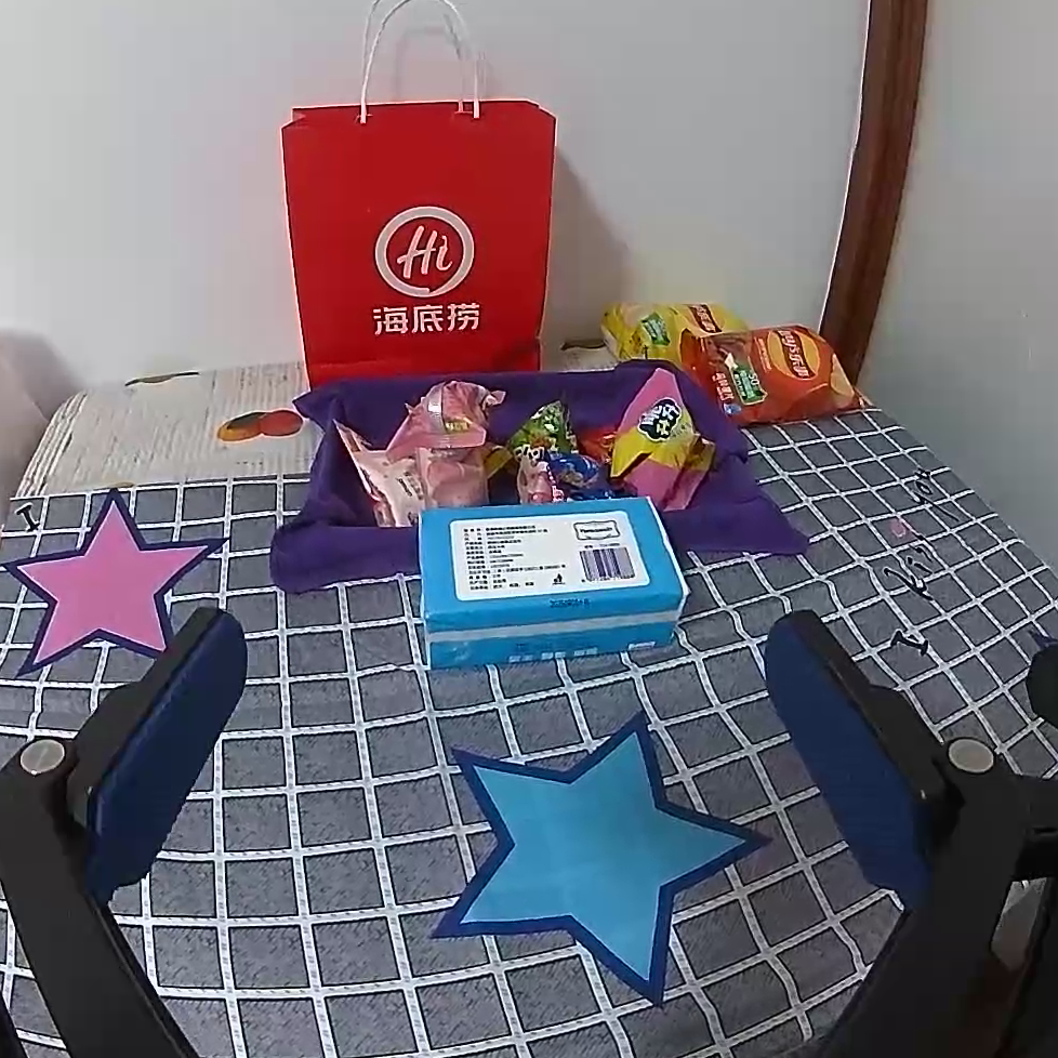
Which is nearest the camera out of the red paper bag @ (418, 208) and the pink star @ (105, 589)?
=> the pink star
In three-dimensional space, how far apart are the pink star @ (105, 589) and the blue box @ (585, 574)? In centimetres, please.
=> ~34.5 cm
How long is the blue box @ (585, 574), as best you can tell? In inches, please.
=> ~6.2 in
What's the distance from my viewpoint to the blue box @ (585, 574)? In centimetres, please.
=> ~38.6 cm
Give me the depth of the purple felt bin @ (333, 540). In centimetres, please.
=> ~43.4 cm
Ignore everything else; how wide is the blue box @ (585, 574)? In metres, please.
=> ~0.097 m
